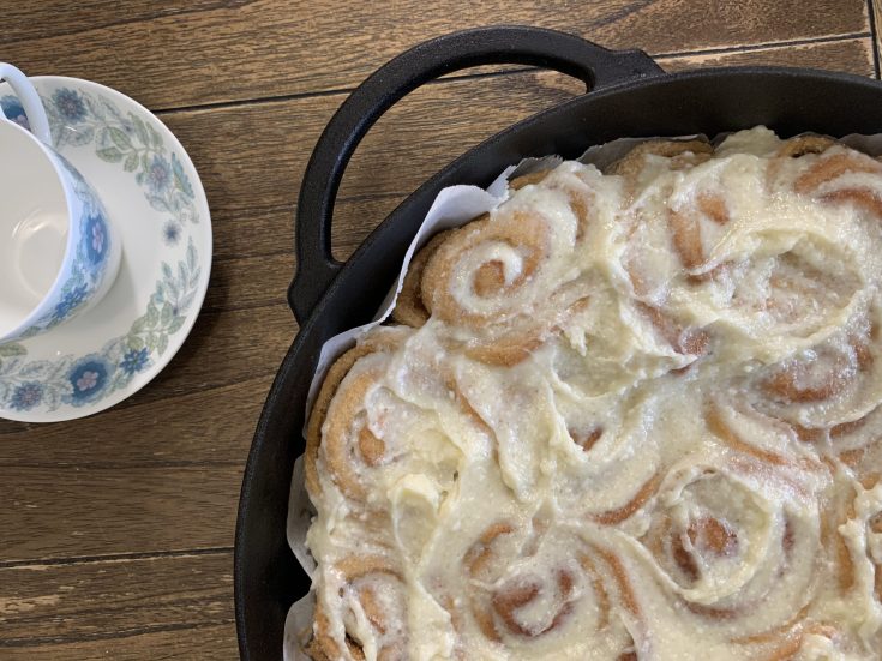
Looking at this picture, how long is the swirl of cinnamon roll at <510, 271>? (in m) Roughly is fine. Somewhere around 0.08 meters.
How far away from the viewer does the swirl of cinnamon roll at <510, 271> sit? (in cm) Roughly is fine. 51 centimeters or so.
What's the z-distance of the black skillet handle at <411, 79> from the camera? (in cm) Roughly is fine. Roughly 52 centimeters from the viewpoint.
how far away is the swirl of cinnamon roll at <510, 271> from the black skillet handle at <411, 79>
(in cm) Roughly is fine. Straight line: 8 centimeters.
